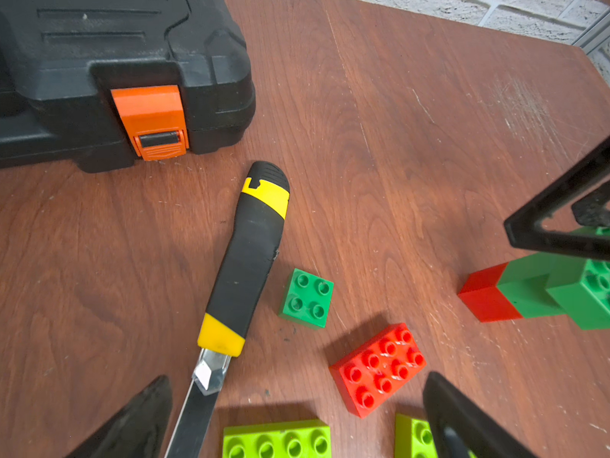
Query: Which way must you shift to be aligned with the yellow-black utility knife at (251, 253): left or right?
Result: left
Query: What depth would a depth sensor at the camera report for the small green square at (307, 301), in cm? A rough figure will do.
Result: about 18 centimeters
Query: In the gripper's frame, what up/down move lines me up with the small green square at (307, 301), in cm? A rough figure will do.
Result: 3 centimeters down
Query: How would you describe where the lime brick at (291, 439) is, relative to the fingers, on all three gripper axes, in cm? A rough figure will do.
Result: 1 centimeter left, then 8 centimeters down, then 2 centimeters forward
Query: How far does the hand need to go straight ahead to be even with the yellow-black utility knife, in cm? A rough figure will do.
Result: about 10 centimeters
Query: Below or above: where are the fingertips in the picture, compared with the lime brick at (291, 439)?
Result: above
